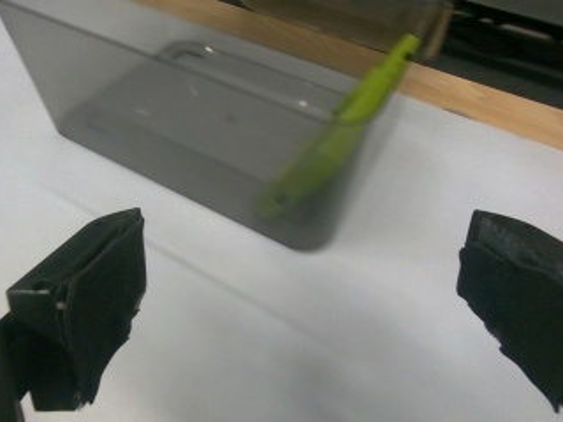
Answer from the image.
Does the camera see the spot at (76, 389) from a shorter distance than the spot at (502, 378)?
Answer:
yes
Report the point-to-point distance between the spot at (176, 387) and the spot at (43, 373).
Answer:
12.7 cm or so.
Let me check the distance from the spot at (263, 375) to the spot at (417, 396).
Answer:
Just about 7.4 cm.
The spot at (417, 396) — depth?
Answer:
It's roughly 18.5 cm from the lens.
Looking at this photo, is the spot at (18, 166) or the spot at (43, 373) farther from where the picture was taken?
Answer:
That's the spot at (18, 166).
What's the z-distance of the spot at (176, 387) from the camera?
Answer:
17.7 cm from the camera.
